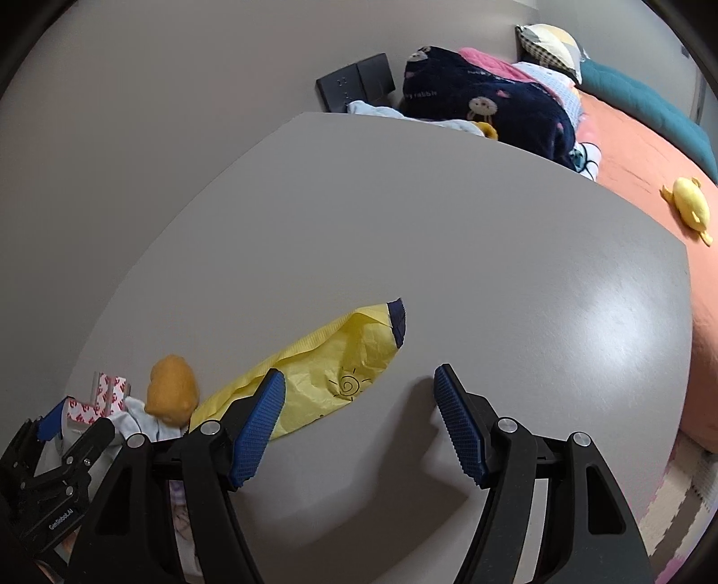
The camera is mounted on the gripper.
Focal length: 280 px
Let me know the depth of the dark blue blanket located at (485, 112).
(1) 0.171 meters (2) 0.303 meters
2
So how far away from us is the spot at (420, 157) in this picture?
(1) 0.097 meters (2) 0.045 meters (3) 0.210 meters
3
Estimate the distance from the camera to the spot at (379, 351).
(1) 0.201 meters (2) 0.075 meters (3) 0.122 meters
3
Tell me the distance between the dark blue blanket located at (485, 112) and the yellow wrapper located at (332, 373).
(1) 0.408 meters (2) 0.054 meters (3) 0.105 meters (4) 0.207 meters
1
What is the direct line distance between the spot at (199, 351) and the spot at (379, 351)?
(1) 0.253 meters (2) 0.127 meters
2
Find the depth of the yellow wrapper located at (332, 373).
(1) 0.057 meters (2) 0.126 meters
2
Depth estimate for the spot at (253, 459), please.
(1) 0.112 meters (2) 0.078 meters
2
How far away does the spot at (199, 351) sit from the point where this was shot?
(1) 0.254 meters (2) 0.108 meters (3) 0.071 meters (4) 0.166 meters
4
